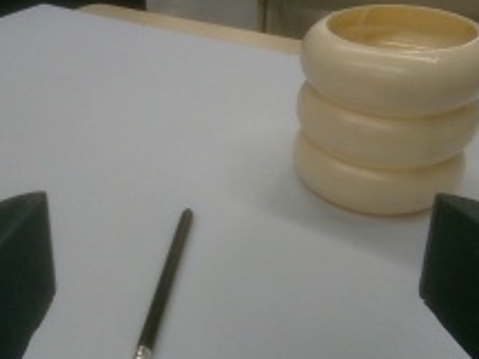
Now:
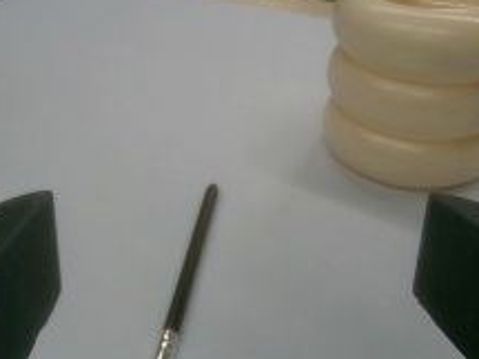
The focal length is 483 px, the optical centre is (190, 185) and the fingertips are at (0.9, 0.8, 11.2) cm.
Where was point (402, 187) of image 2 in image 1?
[367, 213]
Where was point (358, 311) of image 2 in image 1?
[328, 330]
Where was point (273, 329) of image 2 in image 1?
[245, 345]
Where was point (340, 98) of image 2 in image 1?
[308, 130]
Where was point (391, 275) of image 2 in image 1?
[359, 297]
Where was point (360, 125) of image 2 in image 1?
[327, 155]
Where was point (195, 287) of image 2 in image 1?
[170, 305]
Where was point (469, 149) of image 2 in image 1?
[427, 177]
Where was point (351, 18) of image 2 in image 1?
[317, 56]
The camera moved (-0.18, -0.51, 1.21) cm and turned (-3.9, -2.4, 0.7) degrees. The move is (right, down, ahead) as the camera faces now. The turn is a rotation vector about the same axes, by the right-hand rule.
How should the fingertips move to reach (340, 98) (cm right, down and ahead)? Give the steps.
In image 1: (308, 130)
Lens distortion: small
Without the rotation = (308, 130) rotated by (3.9, 2.4, -0.7) degrees = (330, 94)
Disparity in x = 330 - 340 = -10 px
Pixels from centre = 330 - 190 = 140 px
Depth = (focal length * move right - pixels from centre * move ahead) / disparity = (483 * (-0.18) - 140 * 1.21) / (-10) = (-86.94 - 169.4) / (-10) = -256.34 / (-10) = 25.6 cm
Right of the camera = (x - centre x) * depth / focal length = (340 - 190) * 25.6 / 483 = 8.0 cm
Down from the camera = (y - centre y) * depth / focal length = (98 - 185) * 25.6 / 483 = -4.6 cm
From the fingertips = (right, down, depth) - fingertips = (8.0, -4.6, 25.6) - (0.9, 0.8, 11.2) = (7.1, -5.4, 14.4) cm
Between the fingers? no
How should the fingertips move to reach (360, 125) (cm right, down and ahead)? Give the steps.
In image 1: (327, 155)
Lens distortion: small, but the parallax is too slight for a reliable depth
Depth by eye ~ 26.0 cm
Right of the camera = (x - centre x) * depth / focal length = (360 - 190) * 26.0 / 483 = 9.2 cm
Down from the camera = (y - centre y) * depth / focal length = (125 - 185) * 26.0 / 483 = -3.2 cm
From the fingertips = (right, down, depth) - fingertips = (9.2, -3.2, 26.0) - (0.9, 0.8, 11.2) = (8.3, -4.0, 14.8) cm
Between the fingers? no
